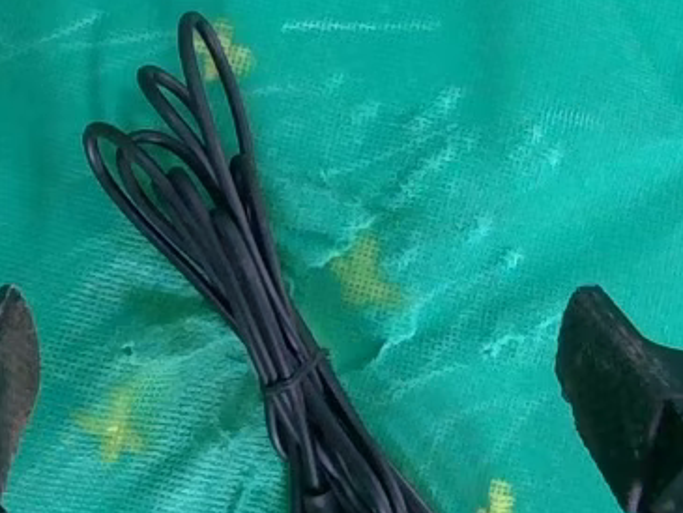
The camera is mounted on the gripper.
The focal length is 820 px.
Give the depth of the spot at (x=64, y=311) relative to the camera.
170 mm
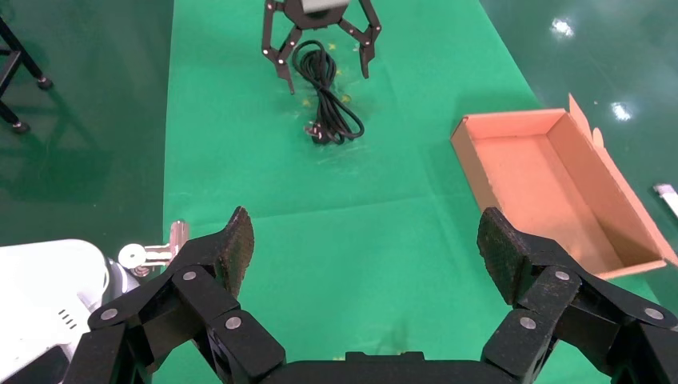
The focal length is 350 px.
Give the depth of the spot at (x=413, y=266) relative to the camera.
415 mm
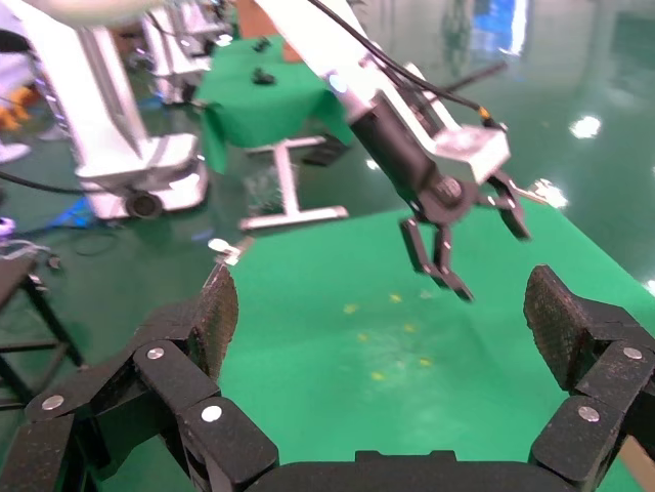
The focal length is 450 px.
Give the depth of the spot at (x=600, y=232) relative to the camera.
1829 mm
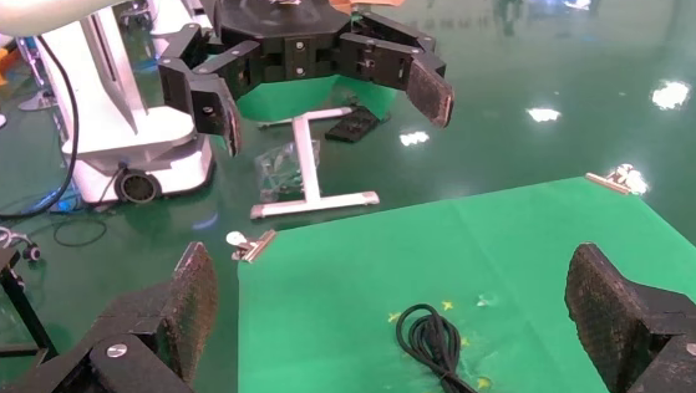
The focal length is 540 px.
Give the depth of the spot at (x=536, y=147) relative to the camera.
2247 mm
